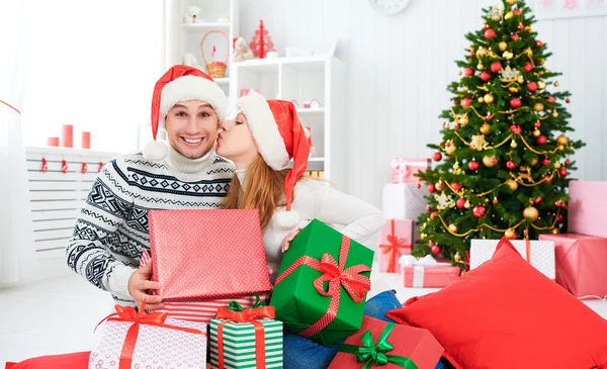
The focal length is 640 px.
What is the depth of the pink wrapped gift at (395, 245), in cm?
435.5
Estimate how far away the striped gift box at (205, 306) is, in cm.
145.3
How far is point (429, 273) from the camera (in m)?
3.775
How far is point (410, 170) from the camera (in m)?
4.777
